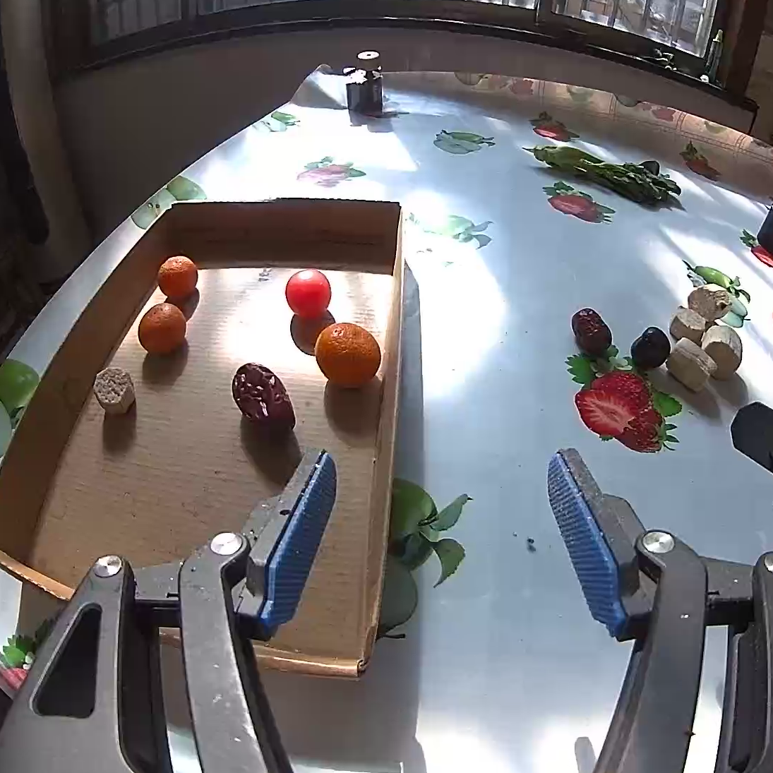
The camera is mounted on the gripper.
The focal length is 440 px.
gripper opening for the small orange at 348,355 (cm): 3.2
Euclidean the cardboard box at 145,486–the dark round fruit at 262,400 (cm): 8.2
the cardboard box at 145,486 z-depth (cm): 17.5
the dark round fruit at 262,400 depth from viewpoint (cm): 19.5
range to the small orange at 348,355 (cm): 21.6
